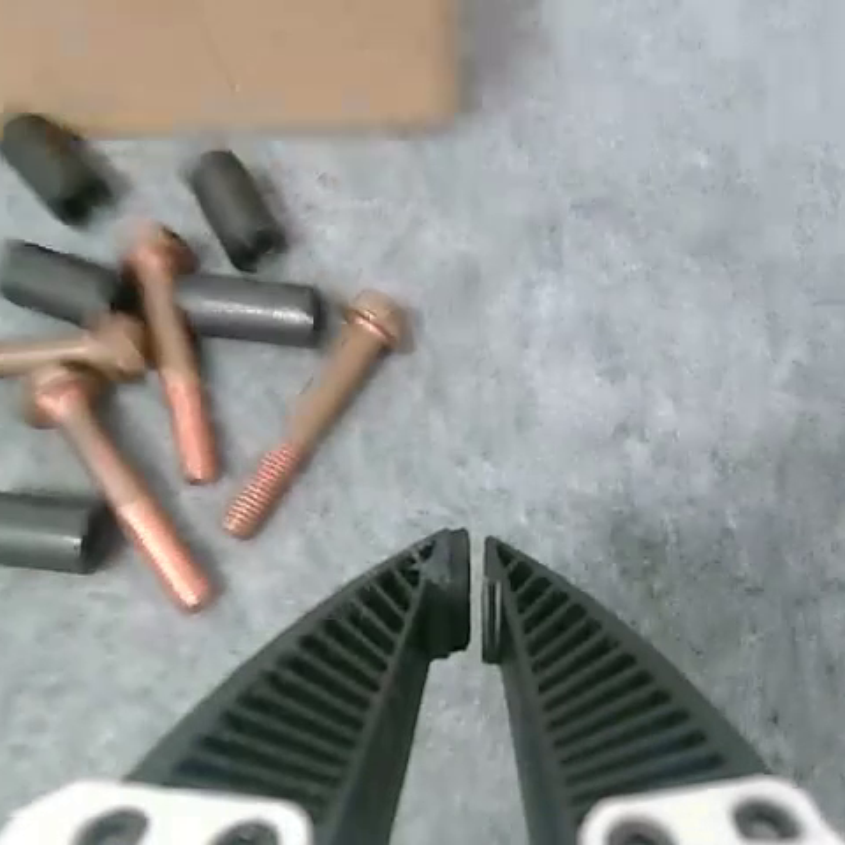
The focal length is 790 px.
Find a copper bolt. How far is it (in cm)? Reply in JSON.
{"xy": [375, 330], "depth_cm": 21.9}
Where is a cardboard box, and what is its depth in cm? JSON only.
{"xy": [113, 66], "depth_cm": 22.9}
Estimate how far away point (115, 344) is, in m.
0.209
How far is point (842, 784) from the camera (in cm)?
18.9
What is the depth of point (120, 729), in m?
0.187
